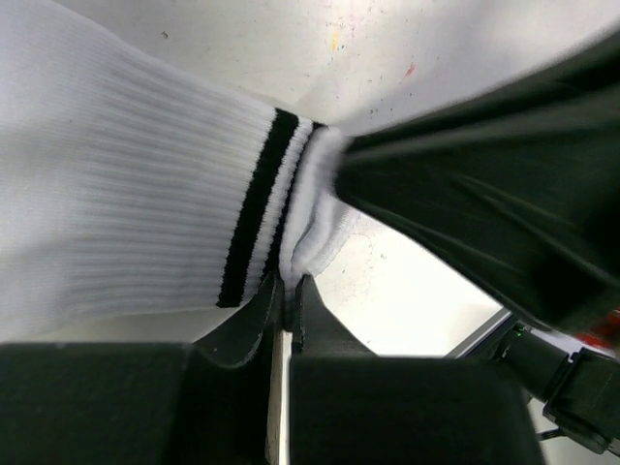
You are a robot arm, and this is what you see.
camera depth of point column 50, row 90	8 centimetres
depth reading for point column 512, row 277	11 centimetres
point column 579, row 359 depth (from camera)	39 centimetres
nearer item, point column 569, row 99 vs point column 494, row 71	point column 569, row 99
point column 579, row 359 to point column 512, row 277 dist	37 centimetres
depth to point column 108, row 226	10 centimetres
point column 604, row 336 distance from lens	10 centimetres
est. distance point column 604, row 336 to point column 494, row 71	16 centimetres
